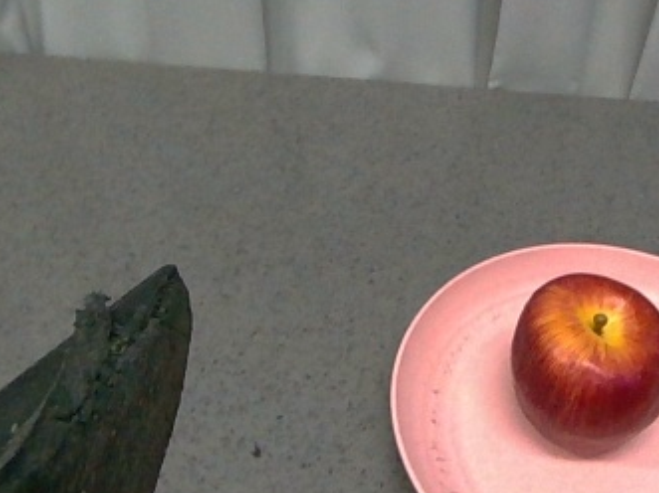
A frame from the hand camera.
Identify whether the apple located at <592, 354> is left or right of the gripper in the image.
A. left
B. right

B.

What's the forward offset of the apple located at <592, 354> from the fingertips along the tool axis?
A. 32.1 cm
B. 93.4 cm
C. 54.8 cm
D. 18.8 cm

D.

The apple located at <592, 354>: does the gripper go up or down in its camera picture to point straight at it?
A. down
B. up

A.

